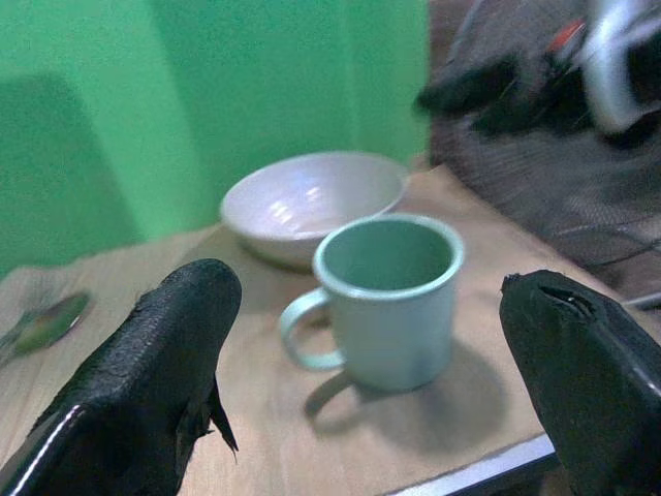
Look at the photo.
**Question:** How far back from the lens is the point at (334, 125)?
**Answer:** 0.439 m

**Question:** Please tell me the depth of the point at (371, 48) as seen from the camera.
**Answer:** 0.406 m

**Question:** Which one's nearer, the point at (125, 196) or the point at (377, 340)?
**Answer:** The point at (377, 340)

**Question:** Distance of the point at (605, 361) from the lens?
**Answer:** 0.066 m

**Question:** How far does the camera sit from the point at (183, 410)?
**Answer:** 0.070 m

**Question:** Give the depth of the point at (226, 292) relative to the camera.
**Answer:** 0.093 m

**Question:** Give me the direct distance from the point at (334, 125) to the point at (371, 48).
**Answer:** 0.082 m

**Question:** How far from the point at (605, 361) is the point at (183, 410)?
**Answer:** 0.069 m

